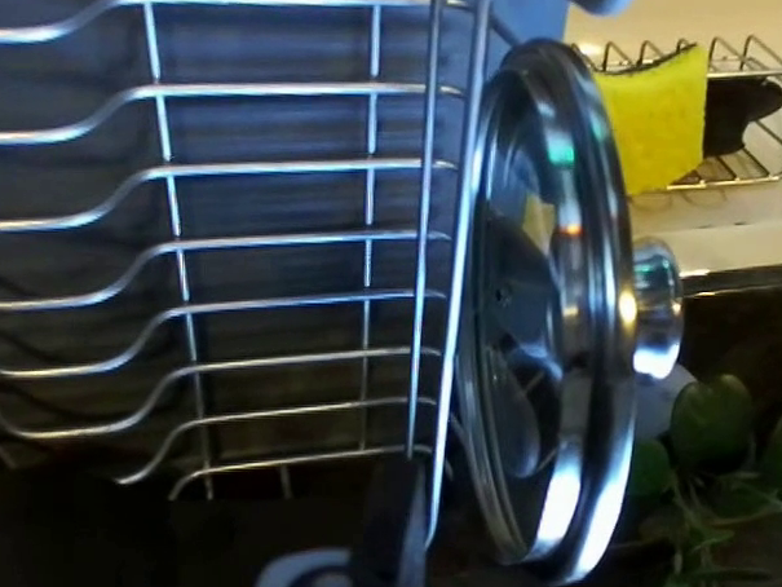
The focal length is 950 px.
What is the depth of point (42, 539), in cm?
34.1
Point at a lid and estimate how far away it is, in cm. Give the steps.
Position in the image: (570, 322)
Opposite edges: (553, 581), (588, 71)
Apparent span = √((588 - 553)² + (581 - 71)²) = 511 px
True span ≈ 12.9 cm
Depth = focal length · true span / apparent span = 950 · 12.9 / 511 = 24.0 cm
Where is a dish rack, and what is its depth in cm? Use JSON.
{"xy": [65, 186], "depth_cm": 34.1}
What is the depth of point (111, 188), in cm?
34.6
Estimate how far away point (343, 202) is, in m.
0.37
